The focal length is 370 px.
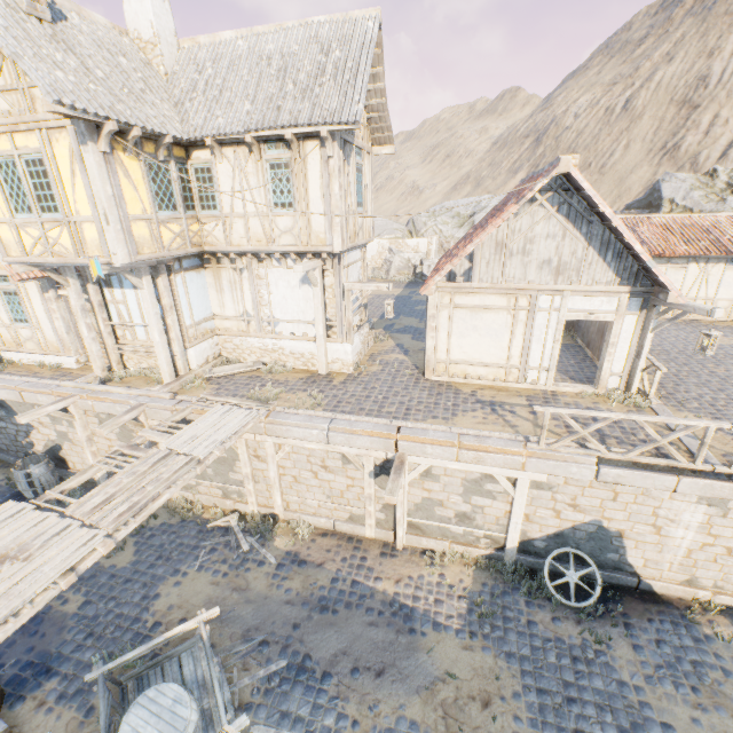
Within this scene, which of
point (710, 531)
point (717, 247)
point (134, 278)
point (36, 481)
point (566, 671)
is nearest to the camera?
point (566, 671)

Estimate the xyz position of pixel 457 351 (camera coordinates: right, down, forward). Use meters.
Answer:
(2.81, -0.48, 11.30)

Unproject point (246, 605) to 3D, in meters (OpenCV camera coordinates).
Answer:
(-2.77, 5.53, 8.49)

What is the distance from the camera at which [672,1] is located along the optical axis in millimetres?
63312

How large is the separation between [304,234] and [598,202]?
292 inches

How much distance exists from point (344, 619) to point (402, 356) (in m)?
8.40

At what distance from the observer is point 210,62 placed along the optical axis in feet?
35.7

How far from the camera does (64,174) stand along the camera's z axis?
27.5 feet

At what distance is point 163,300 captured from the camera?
11062 millimetres

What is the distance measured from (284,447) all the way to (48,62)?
9.59 meters

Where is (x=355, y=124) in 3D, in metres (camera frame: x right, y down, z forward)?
(-0.26, -5.88, 8.90)

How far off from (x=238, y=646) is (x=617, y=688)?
744 centimetres

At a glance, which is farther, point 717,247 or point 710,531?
point 717,247

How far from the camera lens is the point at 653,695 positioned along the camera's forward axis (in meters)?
6.77

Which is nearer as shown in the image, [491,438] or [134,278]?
[491,438]

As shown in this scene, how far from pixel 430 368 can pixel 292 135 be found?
24.7 feet

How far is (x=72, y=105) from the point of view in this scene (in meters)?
7.13

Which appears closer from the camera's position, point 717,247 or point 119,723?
point 119,723

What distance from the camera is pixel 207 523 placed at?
1075 cm

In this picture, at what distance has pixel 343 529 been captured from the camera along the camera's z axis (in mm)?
10328

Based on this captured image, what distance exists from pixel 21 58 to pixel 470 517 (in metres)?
13.3

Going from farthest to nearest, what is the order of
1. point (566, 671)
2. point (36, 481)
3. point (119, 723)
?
point (36, 481), point (566, 671), point (119, 723)

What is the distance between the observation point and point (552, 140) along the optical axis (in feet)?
196
